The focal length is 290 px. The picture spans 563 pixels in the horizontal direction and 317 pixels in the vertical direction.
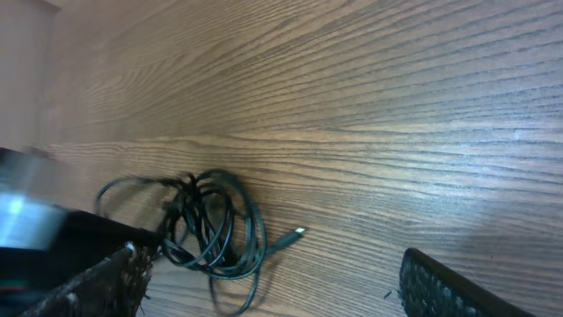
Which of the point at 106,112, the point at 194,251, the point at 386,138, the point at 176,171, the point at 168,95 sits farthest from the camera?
the point at 106,112

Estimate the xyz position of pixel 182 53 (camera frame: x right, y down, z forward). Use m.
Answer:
(-0.139, -0.149, 0.409)

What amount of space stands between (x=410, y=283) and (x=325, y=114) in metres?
0.191

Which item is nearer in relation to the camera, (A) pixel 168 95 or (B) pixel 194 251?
(B) pixel 194 251

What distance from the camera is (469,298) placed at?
0.063 meters

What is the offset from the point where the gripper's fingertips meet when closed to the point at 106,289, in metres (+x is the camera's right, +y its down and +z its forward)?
(-0.045, 0.000, -0.021)

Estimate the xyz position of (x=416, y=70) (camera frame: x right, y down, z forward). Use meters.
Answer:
(0.106, -0.067, 0.219)

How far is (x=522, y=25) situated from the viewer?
184 millimetres

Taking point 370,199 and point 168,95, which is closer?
point 370,199

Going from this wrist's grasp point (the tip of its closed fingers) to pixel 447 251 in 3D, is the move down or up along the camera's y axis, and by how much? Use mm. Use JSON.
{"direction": "down", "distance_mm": 30}

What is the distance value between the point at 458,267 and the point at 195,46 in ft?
1.261

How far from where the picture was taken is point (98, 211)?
1.664ft

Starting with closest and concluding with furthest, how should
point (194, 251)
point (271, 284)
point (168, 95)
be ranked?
point (271, 284)
point (194, 251)
point (168, 95)

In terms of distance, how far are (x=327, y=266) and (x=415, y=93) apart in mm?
158

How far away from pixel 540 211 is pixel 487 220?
0.088ft

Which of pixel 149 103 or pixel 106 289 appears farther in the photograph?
pixel 149 103

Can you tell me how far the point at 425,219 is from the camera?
0.669 feet

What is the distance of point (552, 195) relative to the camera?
16.7 cm

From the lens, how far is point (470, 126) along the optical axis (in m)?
0.195

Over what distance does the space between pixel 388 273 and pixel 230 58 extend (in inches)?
11.18

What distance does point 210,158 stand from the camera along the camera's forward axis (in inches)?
13.66

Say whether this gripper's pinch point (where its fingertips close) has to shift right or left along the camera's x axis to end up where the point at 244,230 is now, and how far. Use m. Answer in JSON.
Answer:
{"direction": "left", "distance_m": 0.037}

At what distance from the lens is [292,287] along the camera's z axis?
261mm

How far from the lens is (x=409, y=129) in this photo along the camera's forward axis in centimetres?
21.7

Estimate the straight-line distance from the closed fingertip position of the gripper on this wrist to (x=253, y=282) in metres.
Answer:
0.214

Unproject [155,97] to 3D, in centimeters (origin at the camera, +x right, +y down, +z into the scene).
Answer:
(-19.1, -9.2, 43.9)

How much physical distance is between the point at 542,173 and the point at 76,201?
702mm
